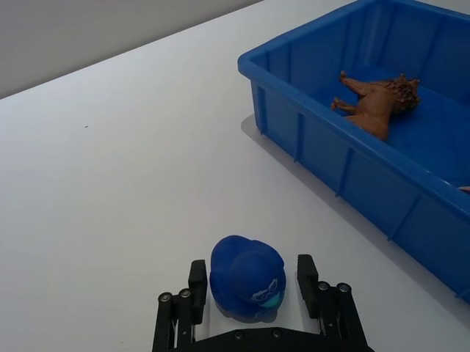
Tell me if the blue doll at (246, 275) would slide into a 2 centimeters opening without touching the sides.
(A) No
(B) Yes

(A)

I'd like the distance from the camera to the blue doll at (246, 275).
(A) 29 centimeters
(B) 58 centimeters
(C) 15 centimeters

(C)

